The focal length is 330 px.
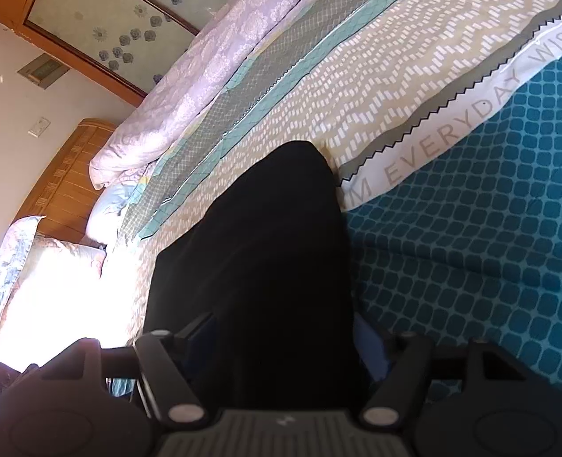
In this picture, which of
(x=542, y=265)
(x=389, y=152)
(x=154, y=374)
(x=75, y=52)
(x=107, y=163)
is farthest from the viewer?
(x=75, y=52)

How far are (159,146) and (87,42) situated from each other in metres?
1.797

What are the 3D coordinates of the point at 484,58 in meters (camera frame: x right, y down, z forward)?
(0.192, -0.165, 0.241)

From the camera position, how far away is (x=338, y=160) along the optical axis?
340mm

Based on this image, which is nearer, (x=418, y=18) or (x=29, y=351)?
(x=418, y=18)

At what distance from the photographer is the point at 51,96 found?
6.309 ft

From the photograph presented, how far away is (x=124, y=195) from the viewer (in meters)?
1.360

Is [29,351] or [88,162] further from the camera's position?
[88,162]

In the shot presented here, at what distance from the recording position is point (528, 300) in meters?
0.134

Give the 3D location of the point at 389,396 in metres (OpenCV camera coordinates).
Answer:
(0.023, 0.035, 0.061)

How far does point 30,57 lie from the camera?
6.171 ft

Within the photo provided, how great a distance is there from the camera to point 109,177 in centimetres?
148.0

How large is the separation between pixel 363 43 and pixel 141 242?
71.6cm

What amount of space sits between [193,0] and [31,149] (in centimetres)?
155.1

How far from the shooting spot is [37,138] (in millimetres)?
1706

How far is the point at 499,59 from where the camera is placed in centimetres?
22.5

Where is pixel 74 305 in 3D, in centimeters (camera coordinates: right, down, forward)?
(-76.9, 27.5, 103.1)

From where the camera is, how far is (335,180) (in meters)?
0.327

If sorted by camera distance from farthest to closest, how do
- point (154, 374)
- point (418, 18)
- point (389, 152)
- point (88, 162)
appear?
point (88, 162), point (418, 18), point (389, 152), point (154, 374)

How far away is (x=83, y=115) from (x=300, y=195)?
2492 mm

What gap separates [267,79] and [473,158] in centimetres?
59.2

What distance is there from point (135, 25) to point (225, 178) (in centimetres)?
236.3

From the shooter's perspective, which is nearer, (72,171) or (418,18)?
(418,18)
